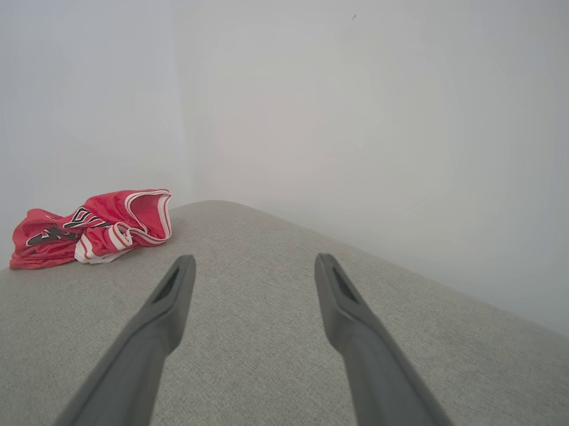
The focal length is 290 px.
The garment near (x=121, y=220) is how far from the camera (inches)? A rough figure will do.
18 inches.
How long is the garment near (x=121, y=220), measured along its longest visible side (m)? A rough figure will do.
0.22 meters.
